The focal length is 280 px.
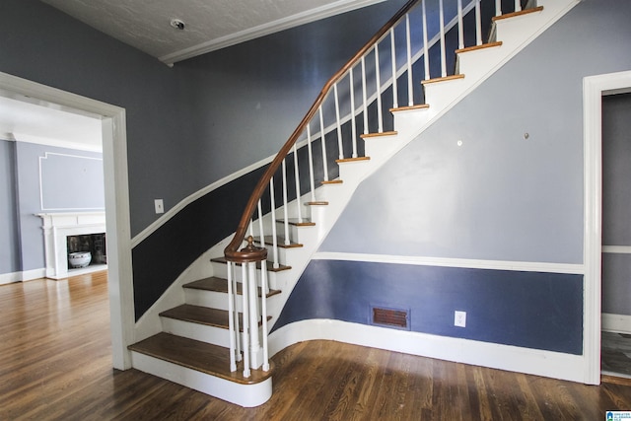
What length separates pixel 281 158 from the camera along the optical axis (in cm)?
209

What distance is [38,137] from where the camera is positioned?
480 centimetres

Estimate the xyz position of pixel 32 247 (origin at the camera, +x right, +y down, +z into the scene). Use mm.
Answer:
(-4828, 638, 4746)

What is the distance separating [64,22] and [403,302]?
9.97 ft

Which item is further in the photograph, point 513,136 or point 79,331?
point 79,331

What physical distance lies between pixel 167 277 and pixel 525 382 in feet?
9.03

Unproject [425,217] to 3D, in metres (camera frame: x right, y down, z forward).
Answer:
(0.81, 0.05, 2.06)

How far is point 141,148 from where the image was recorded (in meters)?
2.26

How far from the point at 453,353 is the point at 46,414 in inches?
103

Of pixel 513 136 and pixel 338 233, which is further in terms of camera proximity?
pixel 338 233

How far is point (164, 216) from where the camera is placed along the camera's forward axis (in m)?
2.43

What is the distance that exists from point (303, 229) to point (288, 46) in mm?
2081

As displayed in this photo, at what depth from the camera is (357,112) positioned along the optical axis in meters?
2.91

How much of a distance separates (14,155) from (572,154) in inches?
283

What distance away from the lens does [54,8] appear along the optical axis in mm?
1768

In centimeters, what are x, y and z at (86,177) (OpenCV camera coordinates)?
(-459, -65, 558)

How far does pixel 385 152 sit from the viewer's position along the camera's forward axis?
6.94 ft

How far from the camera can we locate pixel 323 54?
2.98 meters

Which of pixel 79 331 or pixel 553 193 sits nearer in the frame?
pixel 553 193

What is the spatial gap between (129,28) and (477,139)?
2.58m

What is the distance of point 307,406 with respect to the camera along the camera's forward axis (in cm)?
163
